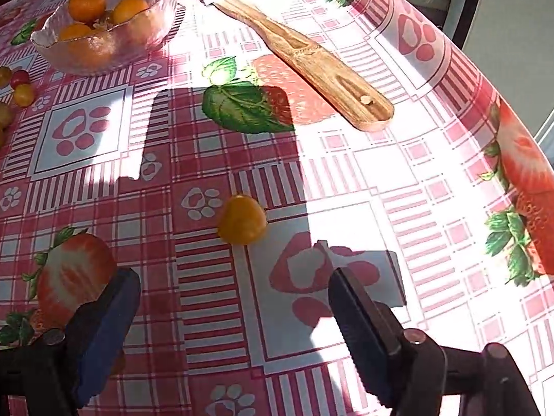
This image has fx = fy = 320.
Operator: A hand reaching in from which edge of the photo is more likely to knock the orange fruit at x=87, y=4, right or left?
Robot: left
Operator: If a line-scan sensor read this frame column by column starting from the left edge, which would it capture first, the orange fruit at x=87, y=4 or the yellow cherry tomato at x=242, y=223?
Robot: the orange fruit
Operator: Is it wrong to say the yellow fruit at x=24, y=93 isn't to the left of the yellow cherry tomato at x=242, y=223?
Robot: yes
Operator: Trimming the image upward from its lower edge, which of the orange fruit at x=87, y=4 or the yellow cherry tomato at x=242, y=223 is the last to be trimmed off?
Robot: the orange fruit
